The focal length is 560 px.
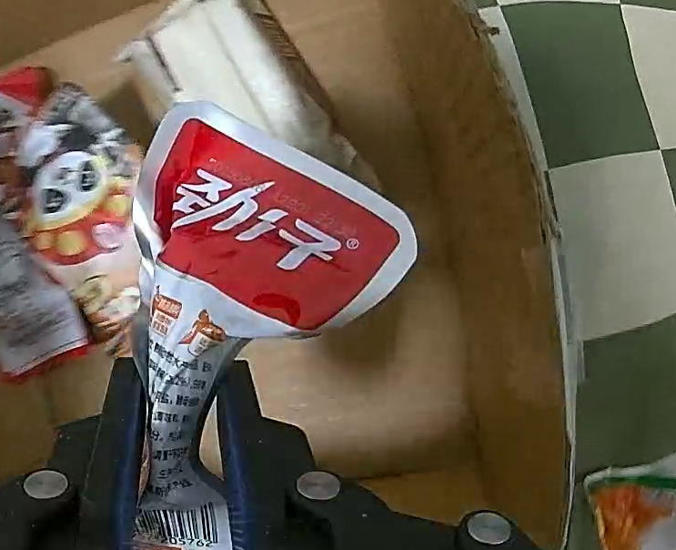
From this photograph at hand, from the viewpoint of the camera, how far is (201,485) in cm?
11.3

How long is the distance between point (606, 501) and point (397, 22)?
239 mm

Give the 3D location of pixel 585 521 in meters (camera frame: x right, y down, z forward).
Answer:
(0.133, 0.122, 0.247)

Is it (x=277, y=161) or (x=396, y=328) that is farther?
(x=396, y=328)

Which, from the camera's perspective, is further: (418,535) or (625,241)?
(625,241)

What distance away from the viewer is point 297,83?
0.679ft

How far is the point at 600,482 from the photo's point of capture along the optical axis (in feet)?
0.794

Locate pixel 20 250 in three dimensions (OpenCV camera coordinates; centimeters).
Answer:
(-13.9, -0.9, 22.0)

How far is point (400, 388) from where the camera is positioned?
0.231 m

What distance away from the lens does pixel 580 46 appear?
0.764ft

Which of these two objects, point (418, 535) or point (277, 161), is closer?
point (418, 535)

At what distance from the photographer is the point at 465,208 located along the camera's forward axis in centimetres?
19.1

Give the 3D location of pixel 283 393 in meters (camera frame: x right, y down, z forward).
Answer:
(-0.022, 0.051, 0.236)

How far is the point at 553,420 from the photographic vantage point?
13.5 cm

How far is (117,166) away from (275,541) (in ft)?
0.595

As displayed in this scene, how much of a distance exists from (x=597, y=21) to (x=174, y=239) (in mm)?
242

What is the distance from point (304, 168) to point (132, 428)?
0.181 ft

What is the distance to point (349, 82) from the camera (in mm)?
228

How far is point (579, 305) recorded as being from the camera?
0.764 ft

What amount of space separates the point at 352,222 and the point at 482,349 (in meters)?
0.118

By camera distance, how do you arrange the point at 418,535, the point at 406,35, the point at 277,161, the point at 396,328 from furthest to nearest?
the point at 396,328, the point at 406,35, the point at 277,161, the point at 418,535

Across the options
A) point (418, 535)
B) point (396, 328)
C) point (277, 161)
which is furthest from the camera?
point (396, 328)

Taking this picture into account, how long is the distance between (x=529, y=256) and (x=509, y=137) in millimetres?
29
